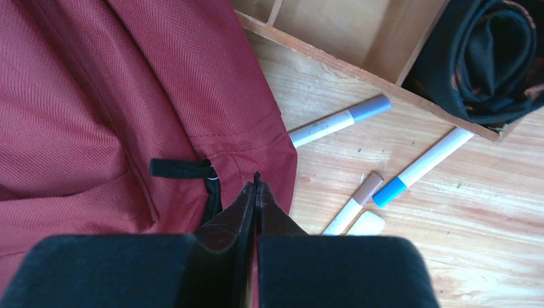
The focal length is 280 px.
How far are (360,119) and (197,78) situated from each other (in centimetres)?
13.1

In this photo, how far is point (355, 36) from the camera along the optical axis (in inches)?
7.77

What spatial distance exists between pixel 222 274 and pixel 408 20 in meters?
0.20

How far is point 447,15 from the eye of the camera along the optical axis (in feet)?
0.47

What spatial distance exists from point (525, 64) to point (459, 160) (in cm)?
10.1

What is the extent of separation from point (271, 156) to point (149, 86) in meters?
0.08

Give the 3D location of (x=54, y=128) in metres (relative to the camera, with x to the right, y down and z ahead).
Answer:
(-0.107, -0.012, 0.136)

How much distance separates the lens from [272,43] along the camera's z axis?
20.2 centimetres

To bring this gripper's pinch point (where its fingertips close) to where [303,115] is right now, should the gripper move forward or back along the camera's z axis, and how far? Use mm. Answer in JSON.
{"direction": "forward", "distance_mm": 74}

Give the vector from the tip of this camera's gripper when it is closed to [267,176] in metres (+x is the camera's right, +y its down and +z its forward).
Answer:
(0.005, -0.004, 0.032)

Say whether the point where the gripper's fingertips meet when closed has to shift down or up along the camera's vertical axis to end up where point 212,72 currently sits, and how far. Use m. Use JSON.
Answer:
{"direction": "up", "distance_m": 0.062}

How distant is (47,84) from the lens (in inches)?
5.03

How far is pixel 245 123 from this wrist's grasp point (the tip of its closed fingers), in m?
0.04

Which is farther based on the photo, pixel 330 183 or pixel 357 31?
pixel 330 183

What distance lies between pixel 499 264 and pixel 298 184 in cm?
23.9

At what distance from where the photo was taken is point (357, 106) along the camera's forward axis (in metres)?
0.22

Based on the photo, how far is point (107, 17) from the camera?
0.13 meters

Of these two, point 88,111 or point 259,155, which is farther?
point 259,155

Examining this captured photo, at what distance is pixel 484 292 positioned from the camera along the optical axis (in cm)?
30.6

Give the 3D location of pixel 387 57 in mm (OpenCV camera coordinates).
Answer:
(81, -66, 190)

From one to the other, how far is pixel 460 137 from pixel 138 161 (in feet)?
0.80

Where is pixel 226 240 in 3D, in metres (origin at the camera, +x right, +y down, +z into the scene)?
(-0.011, 0.023, 0.072)

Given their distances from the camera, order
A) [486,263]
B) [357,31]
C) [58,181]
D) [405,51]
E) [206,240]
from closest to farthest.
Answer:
[206,240]
[58,181]
[405,51]
[357,31]
[486,263]

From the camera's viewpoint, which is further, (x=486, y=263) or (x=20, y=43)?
(x=486, y=263)

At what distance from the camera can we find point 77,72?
137 mm

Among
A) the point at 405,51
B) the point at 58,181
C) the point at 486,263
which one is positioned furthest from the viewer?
the point at 486,263

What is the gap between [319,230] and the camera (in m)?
0.27
